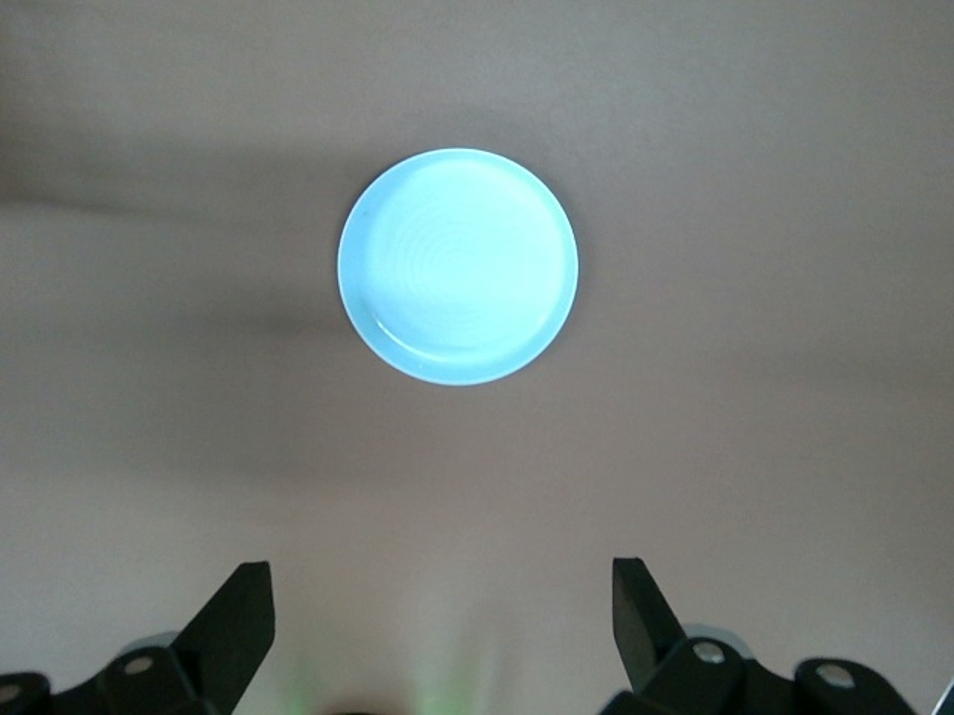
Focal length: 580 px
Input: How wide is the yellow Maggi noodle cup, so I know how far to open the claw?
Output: I don't see a yellow Maggi noodle cup.
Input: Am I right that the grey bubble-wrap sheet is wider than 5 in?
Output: No grey bubble-wrap sheet in view, so I can't say.
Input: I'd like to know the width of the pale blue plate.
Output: The true width of the pale blue plate is 7.4 in.
